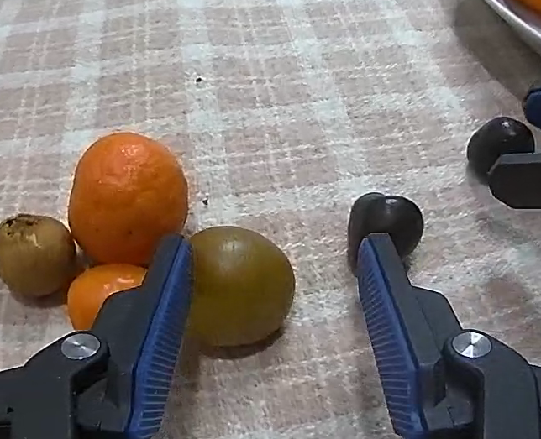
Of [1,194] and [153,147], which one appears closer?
[153,147]

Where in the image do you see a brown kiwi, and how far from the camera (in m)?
(33,255), 0.135 m

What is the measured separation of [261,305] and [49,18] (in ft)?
0.604

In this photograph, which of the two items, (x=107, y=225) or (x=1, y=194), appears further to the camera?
(x=1, y=194)

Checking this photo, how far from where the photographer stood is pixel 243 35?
217mm

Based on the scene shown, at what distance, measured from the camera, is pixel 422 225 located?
0.151 m

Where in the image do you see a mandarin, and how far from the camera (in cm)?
[128, 198], 13.6 cm

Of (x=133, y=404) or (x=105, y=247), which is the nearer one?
(x=133, y=404)

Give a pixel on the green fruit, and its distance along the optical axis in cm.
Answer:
[238, 284], 12.8 cm

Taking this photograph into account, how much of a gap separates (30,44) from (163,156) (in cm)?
12.1

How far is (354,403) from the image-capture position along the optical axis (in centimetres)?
13.3

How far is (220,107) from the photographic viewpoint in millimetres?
194

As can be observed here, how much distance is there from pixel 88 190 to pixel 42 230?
0.019 meters

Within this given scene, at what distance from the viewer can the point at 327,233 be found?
0.165 m

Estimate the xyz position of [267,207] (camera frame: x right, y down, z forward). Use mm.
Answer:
(-1, -4, 170)

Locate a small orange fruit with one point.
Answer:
(102,286)

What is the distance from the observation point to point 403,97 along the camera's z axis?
199 mm

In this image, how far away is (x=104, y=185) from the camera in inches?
5.33

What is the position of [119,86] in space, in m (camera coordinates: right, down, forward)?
(-0.061, -0.052, 0.198)

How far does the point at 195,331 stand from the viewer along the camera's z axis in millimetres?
134

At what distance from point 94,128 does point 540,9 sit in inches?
8.52
